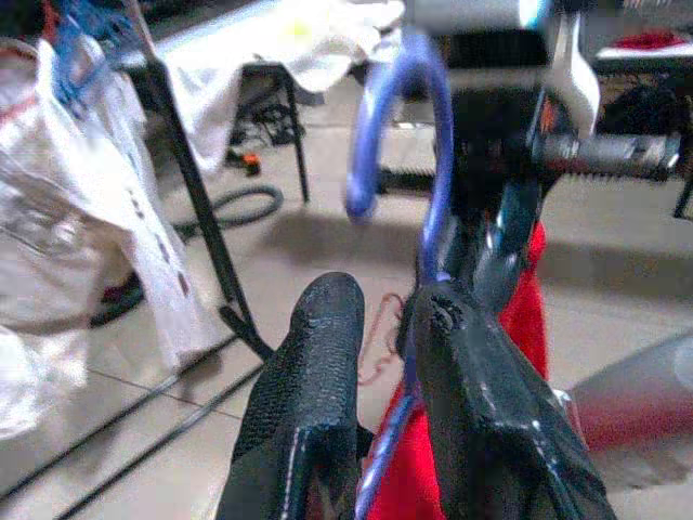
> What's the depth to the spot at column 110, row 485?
Roughly 91.7 cm.
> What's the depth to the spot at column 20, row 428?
Roughly 60.1 cm.
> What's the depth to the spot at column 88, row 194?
Roughly 63.5 cm.
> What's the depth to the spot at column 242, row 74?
Roughly 83.0 cm.
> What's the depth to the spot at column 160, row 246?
Roughly 79.7 cm.
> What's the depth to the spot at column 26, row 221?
Roughly 61.7 cm.
